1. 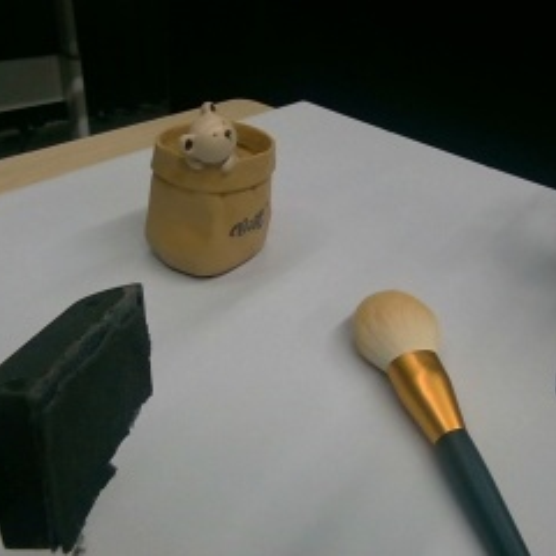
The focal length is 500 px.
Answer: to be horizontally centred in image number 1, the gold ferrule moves left.
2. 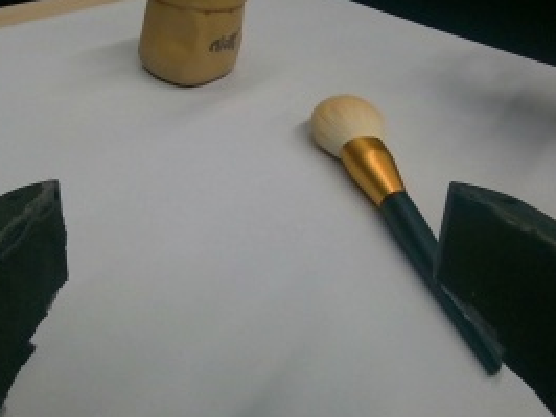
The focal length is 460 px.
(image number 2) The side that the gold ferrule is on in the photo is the right.
